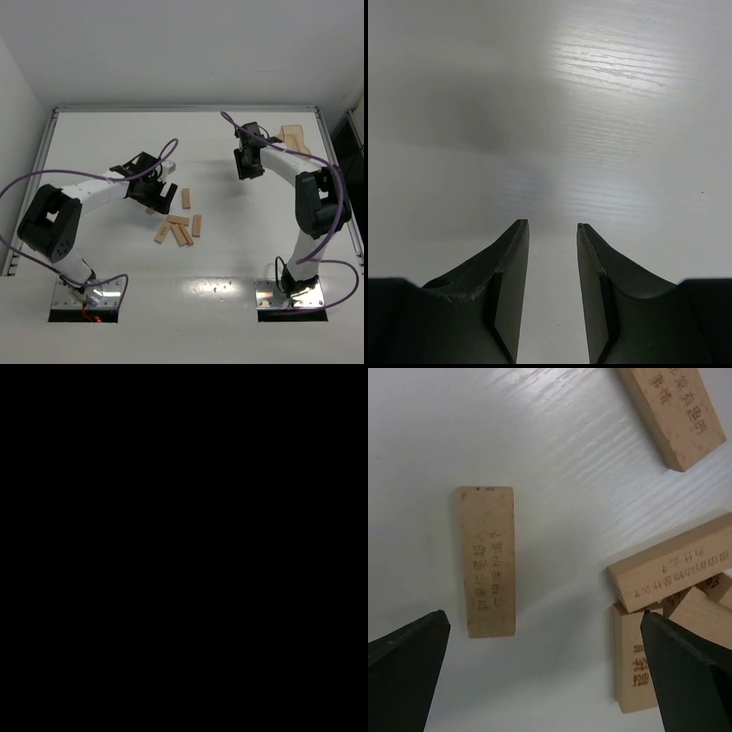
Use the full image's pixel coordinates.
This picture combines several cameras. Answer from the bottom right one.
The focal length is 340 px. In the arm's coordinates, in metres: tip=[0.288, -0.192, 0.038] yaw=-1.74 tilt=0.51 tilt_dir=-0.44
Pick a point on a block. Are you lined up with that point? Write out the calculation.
Block: at (680, 560)
Where the gripper would land: (534, 586)
Offset right in the picture ≈ 0.075 m
Offset up in the picture ≈ 0.015 m
Picture right, in the arm's axes = (cos(yaw), sin(yaw)) = (cos(-1.74), sin(-1.74)) = (-0.168, -0.986)
Picture up, in the arm's axes = (-sin(yaw), cos(yaw)) = (0.986, -0.168)
Move = offset right × picture right + offset up × picture up = 0.075 × (-0.168, -0.986) + 0.015 × (0.986, -0.168) = (0.002, -0.076) m
Target = tip + move = (0.288, -0.192) + (0.002, -0.076) = (0.290, -0.268) m
Length of the move = √(0.002² + (-0.076)²) = 0.076 m
Lined up (within 0.02 m)? 0.076 ≥ 0.02, so no
